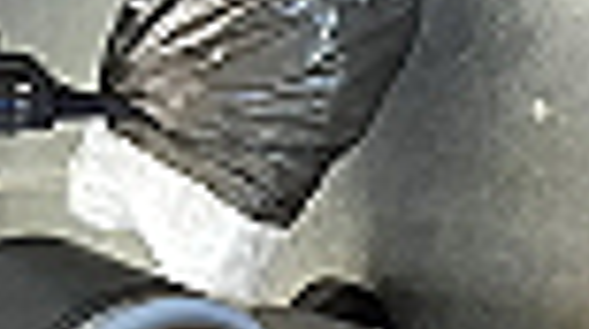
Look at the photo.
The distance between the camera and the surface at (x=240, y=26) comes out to 592 millimetres.
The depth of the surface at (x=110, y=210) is 679 millimetres.
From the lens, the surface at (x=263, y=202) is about 628 millimetres away.
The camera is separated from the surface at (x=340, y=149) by 651 millimetres.
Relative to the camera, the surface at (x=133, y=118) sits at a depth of 680 millimetres.
